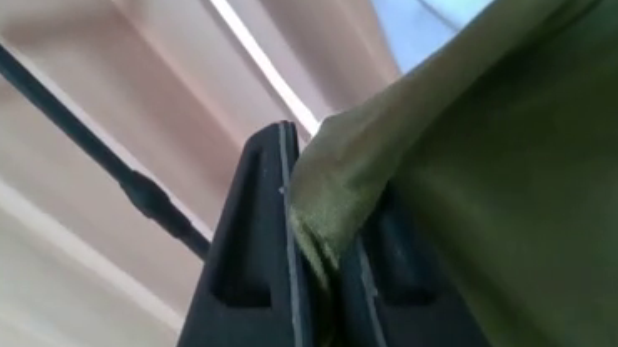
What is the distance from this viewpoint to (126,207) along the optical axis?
2.792 feet

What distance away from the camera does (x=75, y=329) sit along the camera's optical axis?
3.362 ft

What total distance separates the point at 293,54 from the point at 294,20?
0.04 m

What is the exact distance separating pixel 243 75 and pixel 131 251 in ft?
1.23

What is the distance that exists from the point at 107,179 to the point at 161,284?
0.761 feet

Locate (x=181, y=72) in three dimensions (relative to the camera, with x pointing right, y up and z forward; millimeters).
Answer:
(-178, 138, 740)

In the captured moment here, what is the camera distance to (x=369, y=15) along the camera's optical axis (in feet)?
2.31

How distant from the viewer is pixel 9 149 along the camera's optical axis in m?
0.71

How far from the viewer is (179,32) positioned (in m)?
0.67

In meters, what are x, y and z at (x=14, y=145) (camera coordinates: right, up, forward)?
(-0.401, 0.037, 0.711)

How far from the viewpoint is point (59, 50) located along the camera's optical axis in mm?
629

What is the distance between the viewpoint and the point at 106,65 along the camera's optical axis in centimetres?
67.2

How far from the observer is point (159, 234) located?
908mm

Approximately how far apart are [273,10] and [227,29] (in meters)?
0.06

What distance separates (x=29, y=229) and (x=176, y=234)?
38.8 cm

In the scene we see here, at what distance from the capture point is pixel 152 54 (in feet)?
2.33

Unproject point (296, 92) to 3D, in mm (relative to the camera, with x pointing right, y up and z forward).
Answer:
(-21, 105, 717)
